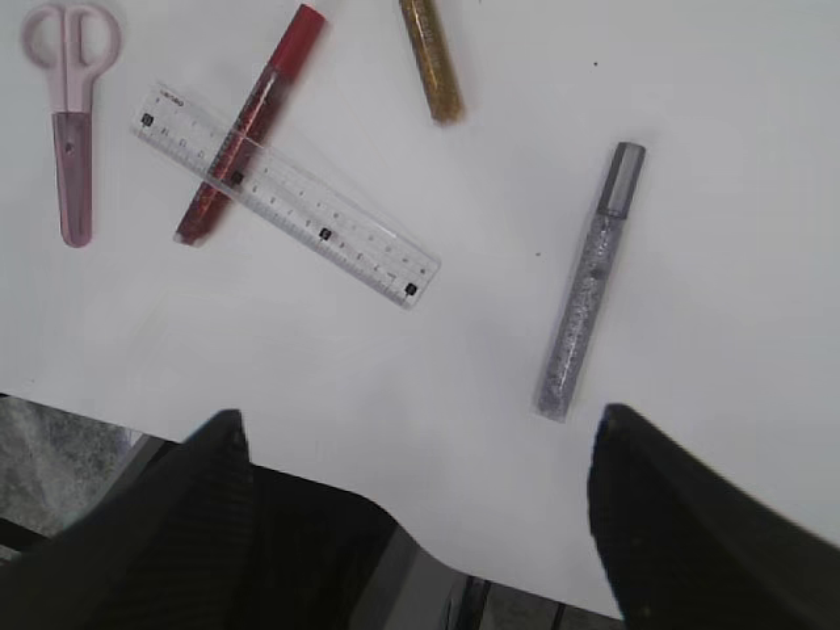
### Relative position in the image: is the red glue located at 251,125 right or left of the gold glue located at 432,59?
left

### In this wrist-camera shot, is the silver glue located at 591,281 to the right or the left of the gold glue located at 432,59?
right

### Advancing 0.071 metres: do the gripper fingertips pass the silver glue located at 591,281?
No

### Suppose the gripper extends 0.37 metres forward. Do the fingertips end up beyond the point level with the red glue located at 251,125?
Yes

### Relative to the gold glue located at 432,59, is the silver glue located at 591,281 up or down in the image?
down

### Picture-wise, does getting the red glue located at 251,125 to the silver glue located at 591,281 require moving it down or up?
down

